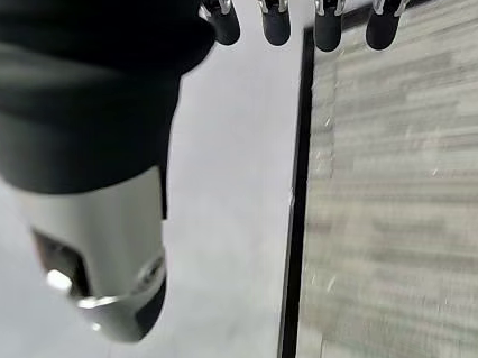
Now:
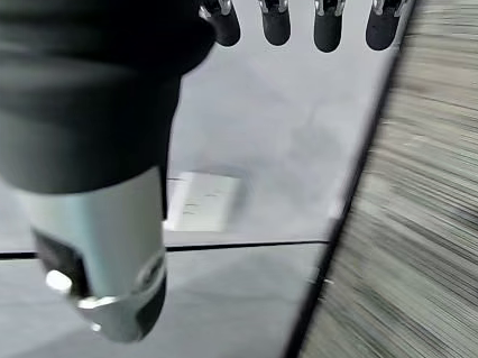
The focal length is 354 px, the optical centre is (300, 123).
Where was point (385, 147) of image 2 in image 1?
[308, 279]
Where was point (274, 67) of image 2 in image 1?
[171, 247]
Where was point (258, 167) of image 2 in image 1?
[172, 352]
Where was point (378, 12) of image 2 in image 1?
on the gripper
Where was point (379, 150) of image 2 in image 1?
[303, 284]
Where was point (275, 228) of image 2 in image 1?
out of view
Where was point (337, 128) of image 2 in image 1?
[251, 279]
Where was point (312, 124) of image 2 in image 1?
[223, 285]
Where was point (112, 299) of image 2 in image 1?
on the gripper
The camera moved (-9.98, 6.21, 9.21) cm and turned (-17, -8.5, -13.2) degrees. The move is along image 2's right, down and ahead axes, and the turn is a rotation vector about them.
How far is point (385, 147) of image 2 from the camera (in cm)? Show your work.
Same point in image 1: (308, 279)
Lens distortion: small
Without the rotation = (308, 279) rotated by (17, 8.5, 13.2) degrees = (336, 170)
Disparity in x = 336 - 385 = -49 px
Pixels from centre = 336 - 300 = 36 px
Depth = (focal length * move right - pixels from centre * move ahead) / disparity = (354 * (-9.98) - 36 * 9.21) / (-49) = (-3532.92 - 331.56) / (-49) = -3864.48 / (-49) = 78.9 cm
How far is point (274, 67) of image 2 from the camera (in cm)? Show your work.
Same point in image 1: (171, 247)
Lens distortion: small
Without the rotation = (171, 247) rotated by (17, 8.5, 13.2) degrees = (221, 111)
Disparity in x = 221 - 274 = -53 px
Pixels from centre = 221 - 300 = -79 px
Depth = (focal length * move right - pixels from centre * move ahead) / disparity = (354 * (-9.98) - (-79) * 9.21) / (-53) = (-3532.92 - (-727.59)) / (-53) = -2805.33 / (-53) = 52.9 cm
